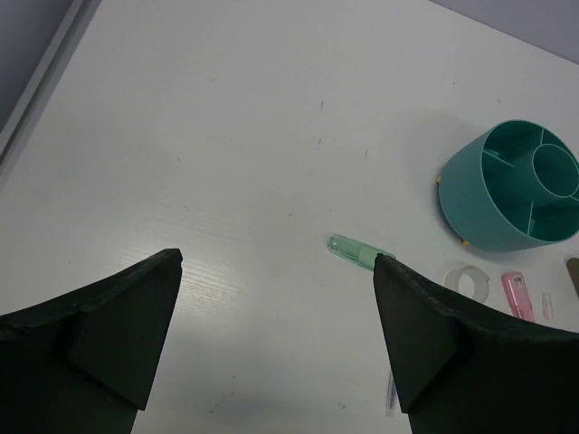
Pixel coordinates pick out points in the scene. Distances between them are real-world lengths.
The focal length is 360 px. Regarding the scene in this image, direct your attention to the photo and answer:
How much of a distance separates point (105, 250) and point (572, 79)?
0.76m

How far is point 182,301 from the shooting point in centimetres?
36.1

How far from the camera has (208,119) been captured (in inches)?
16.52

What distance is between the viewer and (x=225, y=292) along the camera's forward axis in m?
0.37

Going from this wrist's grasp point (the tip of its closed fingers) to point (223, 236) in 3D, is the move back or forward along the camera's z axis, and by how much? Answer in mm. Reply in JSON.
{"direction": "forward", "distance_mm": 238}

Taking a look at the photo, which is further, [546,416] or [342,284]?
[342,284]

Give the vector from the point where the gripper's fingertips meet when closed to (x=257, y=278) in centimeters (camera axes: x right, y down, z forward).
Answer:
(-2.9, 4.7, 23.5)

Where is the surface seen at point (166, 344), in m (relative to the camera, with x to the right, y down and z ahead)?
(-0.120, 0.122, 0.347)

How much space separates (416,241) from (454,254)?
5.5 cm

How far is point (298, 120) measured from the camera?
0.45 metres

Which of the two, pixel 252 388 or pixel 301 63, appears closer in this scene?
pixel 252 388

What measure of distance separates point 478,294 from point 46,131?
0.53 meters

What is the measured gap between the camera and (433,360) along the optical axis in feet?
0.28

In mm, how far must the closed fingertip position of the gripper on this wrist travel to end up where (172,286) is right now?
42

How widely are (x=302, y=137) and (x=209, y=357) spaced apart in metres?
0.27

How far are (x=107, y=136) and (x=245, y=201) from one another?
167 mm

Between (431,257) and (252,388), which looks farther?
(431,257)

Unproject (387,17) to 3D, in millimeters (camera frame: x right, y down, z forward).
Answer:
(149, -307, 533)

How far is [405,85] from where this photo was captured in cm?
50.6

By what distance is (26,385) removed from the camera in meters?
0.07

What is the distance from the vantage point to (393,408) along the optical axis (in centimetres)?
38.3

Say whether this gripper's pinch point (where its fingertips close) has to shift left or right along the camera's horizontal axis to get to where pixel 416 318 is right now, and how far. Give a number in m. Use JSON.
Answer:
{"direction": "right", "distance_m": 0.041}

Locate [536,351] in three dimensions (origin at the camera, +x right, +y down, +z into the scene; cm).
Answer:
(3.5, 1.9, 5.0)

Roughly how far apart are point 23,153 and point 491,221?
19.63 inches

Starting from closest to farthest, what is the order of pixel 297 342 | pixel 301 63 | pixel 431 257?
1. pixel 297 342
2. pixel 431 257
3. pixel 301 63

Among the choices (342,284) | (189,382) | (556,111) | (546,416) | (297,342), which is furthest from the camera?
(556,111)

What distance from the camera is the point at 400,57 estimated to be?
518mm
